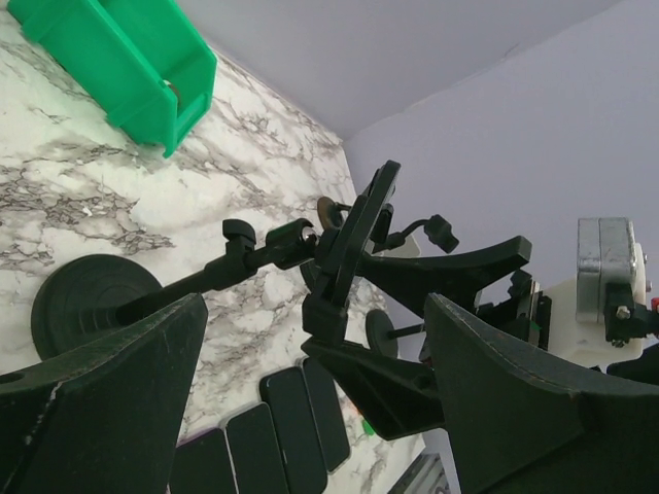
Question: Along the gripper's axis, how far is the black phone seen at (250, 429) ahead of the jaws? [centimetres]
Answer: 4.4cm

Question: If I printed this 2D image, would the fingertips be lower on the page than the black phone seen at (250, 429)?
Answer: no

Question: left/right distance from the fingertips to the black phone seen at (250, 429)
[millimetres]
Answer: left by 78mm

